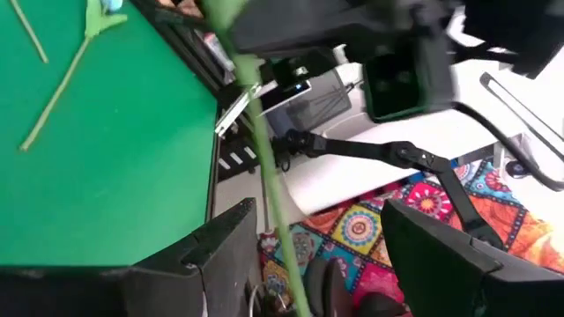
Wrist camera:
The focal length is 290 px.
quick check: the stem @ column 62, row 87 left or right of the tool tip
Left.
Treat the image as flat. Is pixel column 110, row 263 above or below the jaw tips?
Below.
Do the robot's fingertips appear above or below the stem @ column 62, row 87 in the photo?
Below.
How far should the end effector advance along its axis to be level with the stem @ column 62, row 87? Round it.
23 cm.
